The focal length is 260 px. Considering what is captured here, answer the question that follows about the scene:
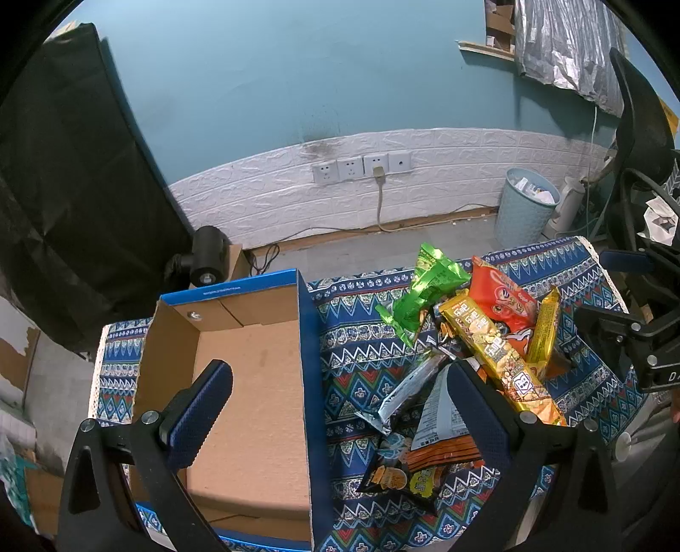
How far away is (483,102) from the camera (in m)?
0.613

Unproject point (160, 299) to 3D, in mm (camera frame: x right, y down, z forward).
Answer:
(-264, 19, 326)

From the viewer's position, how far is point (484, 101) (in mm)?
610

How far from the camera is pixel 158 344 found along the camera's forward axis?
303 millimetres

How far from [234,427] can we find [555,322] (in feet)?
1.462

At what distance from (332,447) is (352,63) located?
2.794ft

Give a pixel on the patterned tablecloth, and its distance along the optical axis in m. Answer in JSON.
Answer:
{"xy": [361, 348], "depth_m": 0.344}

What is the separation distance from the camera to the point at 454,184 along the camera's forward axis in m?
0.882

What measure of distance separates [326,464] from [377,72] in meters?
0.873

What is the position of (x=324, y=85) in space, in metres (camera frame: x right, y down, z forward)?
(-0.037, -0.564, 0.573)

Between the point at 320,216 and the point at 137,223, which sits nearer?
the point at 137,223

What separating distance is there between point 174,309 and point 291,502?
327 millimetres

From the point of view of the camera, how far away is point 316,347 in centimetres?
33.8

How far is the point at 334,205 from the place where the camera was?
91.7cm

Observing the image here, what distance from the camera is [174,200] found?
2.533 ft

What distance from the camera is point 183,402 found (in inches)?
2.81

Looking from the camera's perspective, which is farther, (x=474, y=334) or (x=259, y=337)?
(x=259, y=337)

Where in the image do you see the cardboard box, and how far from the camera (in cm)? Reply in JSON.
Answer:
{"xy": [251, 382], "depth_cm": 34.7}

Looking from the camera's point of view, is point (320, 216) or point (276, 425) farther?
point (320, 216)
